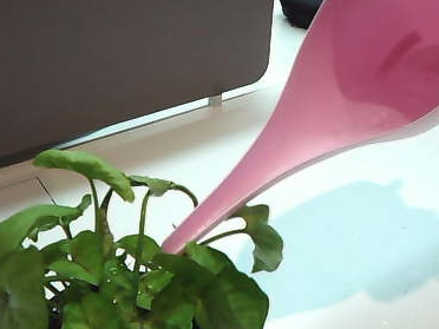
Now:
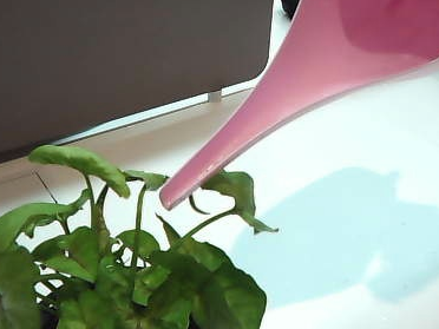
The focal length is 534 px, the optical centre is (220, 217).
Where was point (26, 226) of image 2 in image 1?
[33, 228]
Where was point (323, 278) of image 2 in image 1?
[324, 282]
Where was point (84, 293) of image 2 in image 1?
[88, 295]
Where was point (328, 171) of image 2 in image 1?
[329, 175]
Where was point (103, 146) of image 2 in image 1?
[107, 150]
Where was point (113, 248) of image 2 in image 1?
[117, 252]
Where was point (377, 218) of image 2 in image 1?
[377, 222]
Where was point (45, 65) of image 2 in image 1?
[48, 70]
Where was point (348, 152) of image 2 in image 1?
[349, 157]
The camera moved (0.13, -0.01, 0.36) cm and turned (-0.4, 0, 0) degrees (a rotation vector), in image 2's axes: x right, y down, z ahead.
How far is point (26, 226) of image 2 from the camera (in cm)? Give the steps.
Match in image 1: (33, 228)
Lens distortion: small
With the camera's turn undone = (33, 228) rotated by (0.4, 0, 0) degrees = (33, 224)
Disparity in x = 33 - 26 = 7 px, too small to triangulate
Estimated depth: about 23.7 cm
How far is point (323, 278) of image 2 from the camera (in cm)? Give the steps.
Match in image 1: (324, 282)
Lens distortion: small
With the camera's turn undone = (324, 282) rotated by (0.4, 0, 0) degrees = (324, 278)
Disparity in x = 324 - 323 = 1 px, too small to triangulate
Estimated depth: about 59.0 cm
